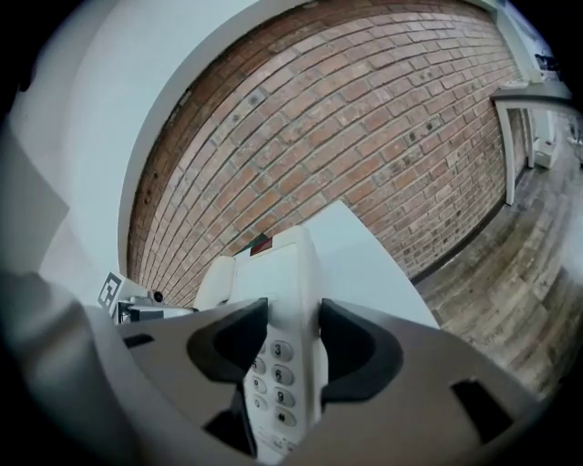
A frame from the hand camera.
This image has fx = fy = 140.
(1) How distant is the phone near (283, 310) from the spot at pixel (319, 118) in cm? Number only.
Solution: 51.0
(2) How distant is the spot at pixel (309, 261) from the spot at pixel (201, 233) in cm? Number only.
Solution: 66.5
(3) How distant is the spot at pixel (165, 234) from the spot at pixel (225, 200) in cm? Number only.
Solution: 48.9
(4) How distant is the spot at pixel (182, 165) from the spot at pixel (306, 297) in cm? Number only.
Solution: 67.2
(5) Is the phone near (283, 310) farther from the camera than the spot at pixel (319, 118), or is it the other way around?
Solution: spot at pixel (319, 118)
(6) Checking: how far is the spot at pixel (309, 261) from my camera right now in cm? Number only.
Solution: 10.8
